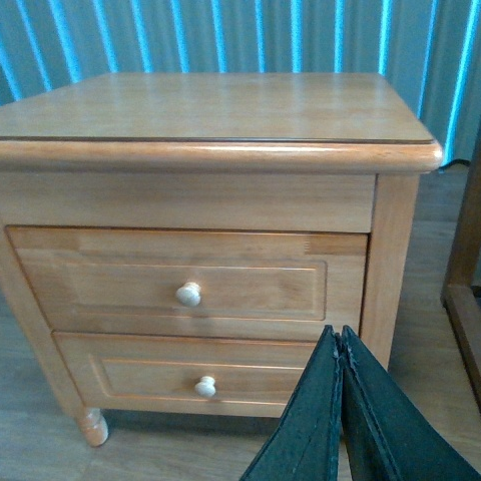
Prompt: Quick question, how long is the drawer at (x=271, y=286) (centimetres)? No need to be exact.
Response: 37 centimetres.

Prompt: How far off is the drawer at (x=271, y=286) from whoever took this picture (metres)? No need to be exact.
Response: 0.43 metres.

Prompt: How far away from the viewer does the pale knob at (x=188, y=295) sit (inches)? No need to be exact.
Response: 16 inches.

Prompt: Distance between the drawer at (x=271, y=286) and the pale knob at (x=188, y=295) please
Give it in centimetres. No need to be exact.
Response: 9 centimetres.

